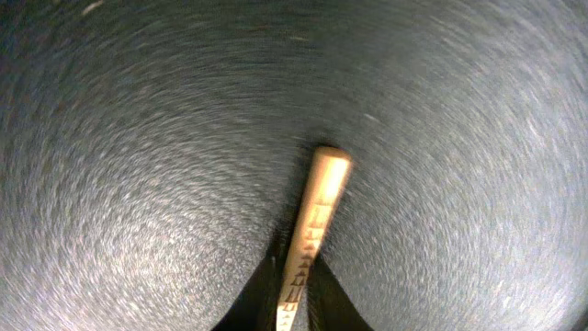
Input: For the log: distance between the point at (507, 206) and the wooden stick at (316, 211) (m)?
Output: 0.054
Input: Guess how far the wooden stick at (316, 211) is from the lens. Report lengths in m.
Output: 0.075
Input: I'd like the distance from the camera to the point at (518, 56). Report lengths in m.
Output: 0.063
